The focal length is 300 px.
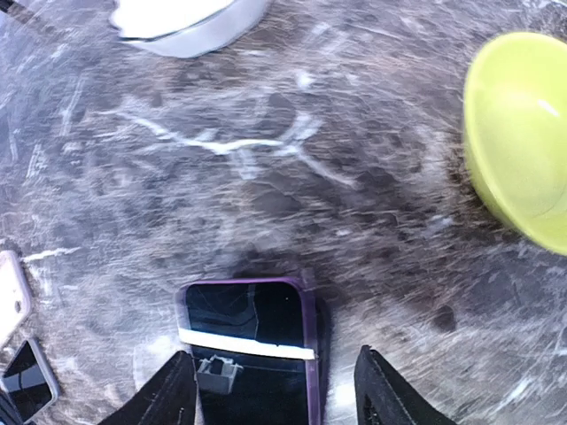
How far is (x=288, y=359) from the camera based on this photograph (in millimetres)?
142

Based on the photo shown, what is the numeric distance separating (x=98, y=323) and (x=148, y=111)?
17.3cm

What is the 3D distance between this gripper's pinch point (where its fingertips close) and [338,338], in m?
0.076

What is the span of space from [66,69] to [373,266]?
0.360 meters

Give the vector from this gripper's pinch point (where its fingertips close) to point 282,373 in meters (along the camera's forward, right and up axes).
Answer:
(0.049, 0.003, -0.031)

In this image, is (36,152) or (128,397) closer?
(128,397)

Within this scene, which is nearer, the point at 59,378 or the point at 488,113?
the point at 488,113

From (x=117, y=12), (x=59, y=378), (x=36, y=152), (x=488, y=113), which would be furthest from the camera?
(x=36, y=152)

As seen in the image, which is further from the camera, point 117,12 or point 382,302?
point 117,12

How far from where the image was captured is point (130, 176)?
20.9cm

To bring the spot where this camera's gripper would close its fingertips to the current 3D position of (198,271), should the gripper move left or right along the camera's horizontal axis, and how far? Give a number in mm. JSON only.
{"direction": "left", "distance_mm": 48}

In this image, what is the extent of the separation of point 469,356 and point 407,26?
0.211 meters

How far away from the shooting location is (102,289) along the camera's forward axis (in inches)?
8.14

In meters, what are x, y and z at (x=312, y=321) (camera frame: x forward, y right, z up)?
(0.145, 0.019, -0.054)

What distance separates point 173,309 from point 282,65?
17.8cm

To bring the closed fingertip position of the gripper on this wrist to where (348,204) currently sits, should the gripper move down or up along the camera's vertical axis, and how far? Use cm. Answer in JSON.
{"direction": "up", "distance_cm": 5.7}

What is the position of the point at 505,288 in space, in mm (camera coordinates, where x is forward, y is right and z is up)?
(135, 131, -42)

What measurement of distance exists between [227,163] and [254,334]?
104 mm

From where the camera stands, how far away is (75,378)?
0.689ft

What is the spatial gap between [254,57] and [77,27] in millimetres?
268

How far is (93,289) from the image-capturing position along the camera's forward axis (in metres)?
0.210

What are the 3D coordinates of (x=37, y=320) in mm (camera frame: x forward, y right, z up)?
(231, -243, -110)

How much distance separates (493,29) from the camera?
0.483 feet

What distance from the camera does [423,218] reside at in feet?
0.501

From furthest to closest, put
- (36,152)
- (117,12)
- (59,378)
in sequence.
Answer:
(36,152), (59,378), (117,12)

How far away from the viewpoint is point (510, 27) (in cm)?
14.3

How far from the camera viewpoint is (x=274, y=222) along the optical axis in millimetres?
175
